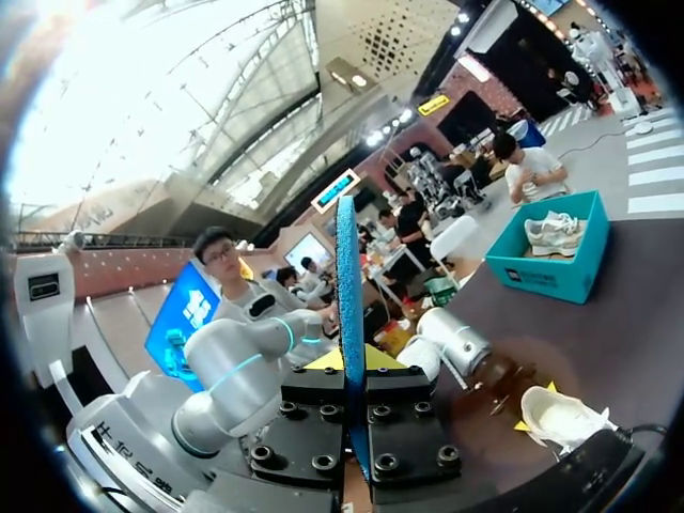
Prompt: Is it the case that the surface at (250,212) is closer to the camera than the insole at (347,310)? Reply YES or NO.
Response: NO

